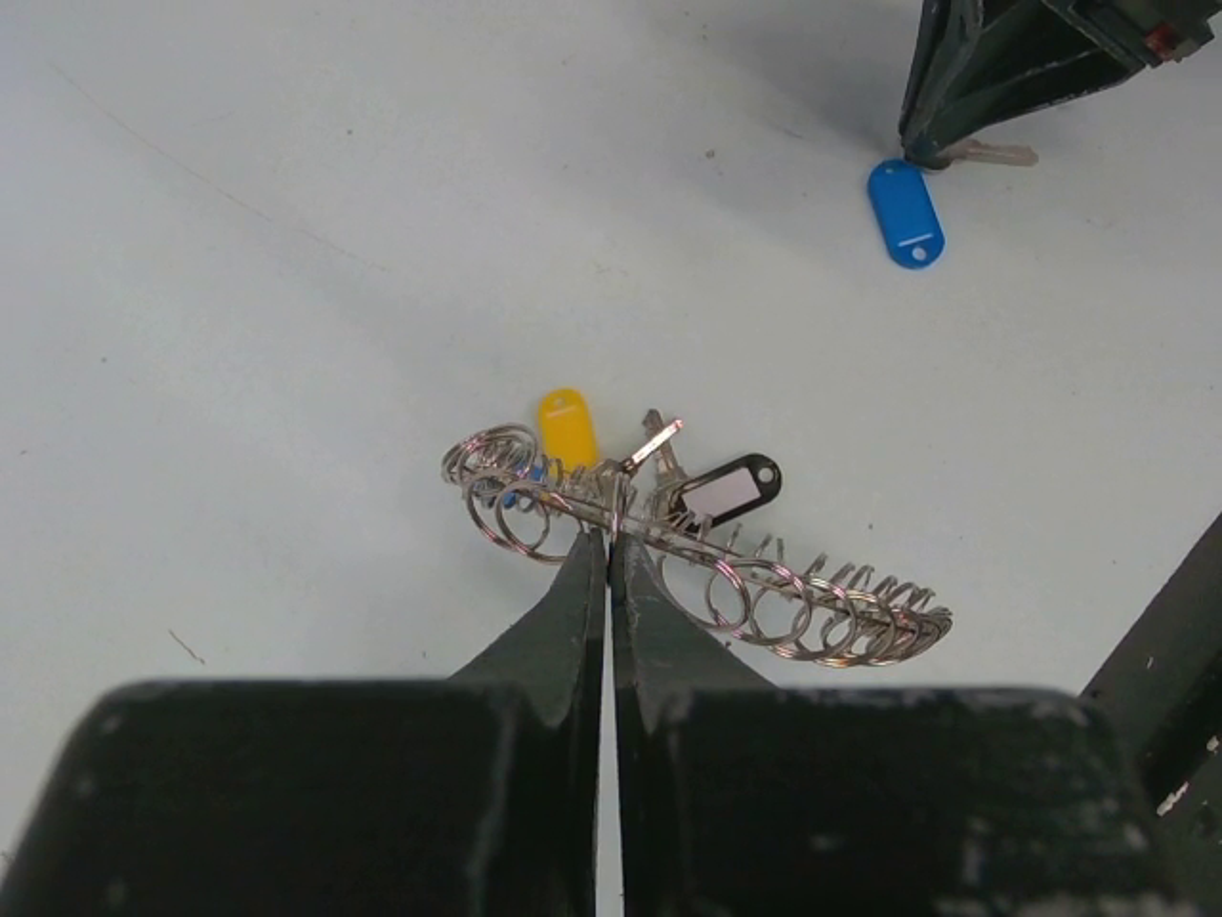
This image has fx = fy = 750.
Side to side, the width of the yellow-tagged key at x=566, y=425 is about 22mm.
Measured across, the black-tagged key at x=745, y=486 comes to 21mm.
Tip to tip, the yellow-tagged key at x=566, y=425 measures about 35mm.
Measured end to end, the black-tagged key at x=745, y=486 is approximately 44mm.
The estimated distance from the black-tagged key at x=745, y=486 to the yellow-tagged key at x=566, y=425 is 79mm.
